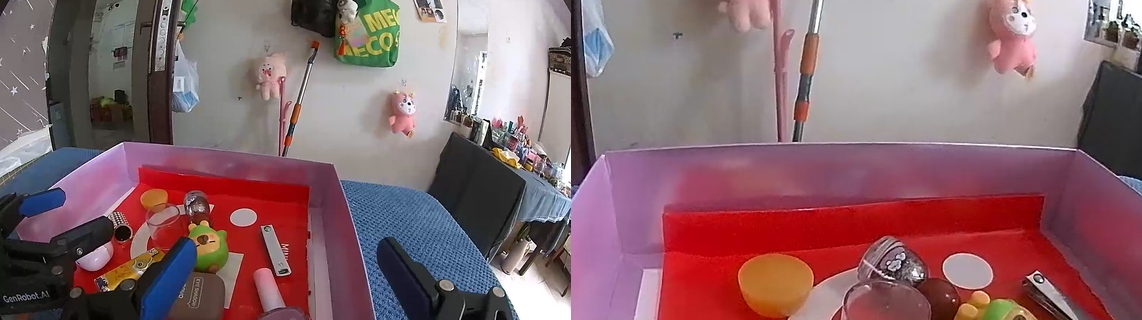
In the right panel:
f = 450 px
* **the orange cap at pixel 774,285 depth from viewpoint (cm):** 22.1
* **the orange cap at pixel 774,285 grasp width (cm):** 3.7
